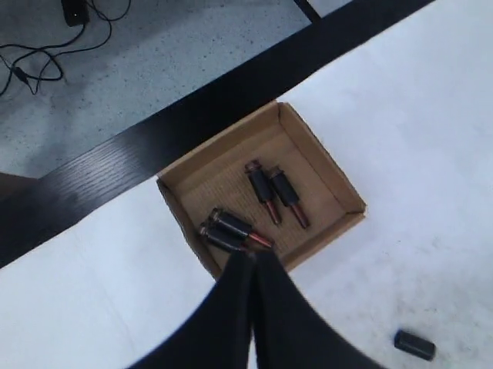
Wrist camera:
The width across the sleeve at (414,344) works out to 1.8 centimeters.
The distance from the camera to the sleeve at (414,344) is 36.6 centimeters.
